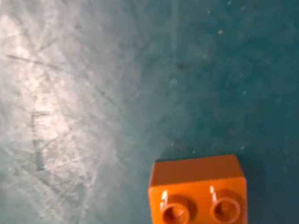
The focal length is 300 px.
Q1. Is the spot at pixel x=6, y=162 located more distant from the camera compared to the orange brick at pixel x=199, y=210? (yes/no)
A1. yes

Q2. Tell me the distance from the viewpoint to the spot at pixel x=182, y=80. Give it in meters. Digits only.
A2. 0.10

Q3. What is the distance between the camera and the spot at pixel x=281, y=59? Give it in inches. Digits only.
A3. 4

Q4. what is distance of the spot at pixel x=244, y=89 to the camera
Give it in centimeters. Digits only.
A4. 10

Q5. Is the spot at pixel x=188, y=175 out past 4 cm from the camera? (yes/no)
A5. yes

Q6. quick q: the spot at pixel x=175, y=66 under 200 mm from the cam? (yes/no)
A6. yes

